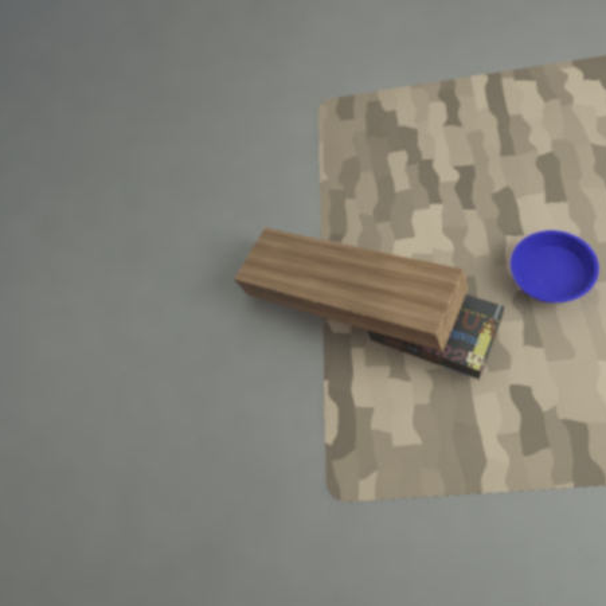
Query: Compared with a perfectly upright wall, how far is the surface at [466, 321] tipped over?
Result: ~90°
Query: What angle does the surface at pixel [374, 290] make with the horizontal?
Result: ~10°
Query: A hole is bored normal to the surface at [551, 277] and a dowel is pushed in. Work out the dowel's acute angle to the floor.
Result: ~90°
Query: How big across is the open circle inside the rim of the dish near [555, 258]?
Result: ~2 in
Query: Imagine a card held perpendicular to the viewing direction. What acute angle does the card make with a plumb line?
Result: ~60°
